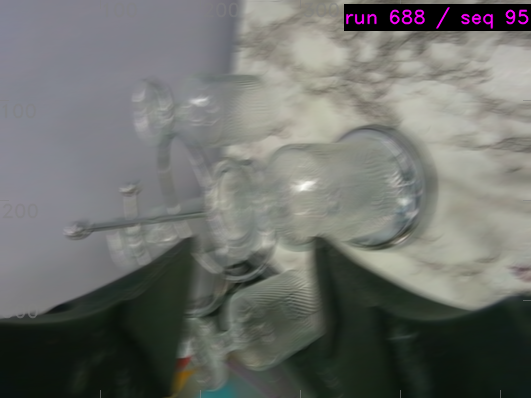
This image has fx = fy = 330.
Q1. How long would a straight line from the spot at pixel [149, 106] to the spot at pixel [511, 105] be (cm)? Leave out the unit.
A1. 30.2

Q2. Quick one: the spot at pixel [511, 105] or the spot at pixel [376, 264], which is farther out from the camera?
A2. spot at pixel [376, 264]

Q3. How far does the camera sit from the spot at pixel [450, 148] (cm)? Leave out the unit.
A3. 30.9

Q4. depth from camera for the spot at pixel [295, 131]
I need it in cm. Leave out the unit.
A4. 48.6

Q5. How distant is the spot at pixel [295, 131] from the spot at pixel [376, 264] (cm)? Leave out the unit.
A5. 22.1

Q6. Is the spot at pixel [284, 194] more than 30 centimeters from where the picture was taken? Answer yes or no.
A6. No.

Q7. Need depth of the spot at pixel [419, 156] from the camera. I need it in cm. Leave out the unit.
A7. 32.8

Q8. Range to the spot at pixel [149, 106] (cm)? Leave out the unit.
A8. 27.2

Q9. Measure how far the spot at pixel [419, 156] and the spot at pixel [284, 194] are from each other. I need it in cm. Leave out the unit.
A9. 21.0

